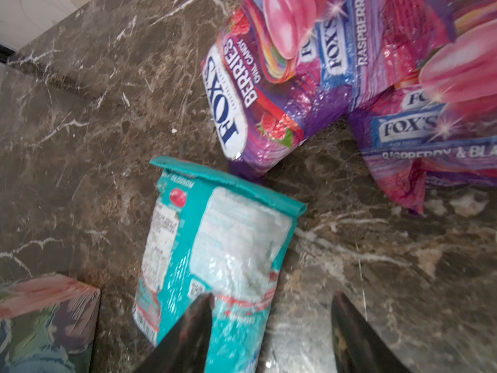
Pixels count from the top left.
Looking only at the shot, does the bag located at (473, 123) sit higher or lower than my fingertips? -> higher
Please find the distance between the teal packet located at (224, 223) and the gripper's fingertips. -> 5.6 cm
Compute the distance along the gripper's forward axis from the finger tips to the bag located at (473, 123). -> 3.0 cm
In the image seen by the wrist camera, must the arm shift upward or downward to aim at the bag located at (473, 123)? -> up
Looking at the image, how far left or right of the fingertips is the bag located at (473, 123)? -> right: 8.9 cm
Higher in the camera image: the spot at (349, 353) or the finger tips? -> the finger tips
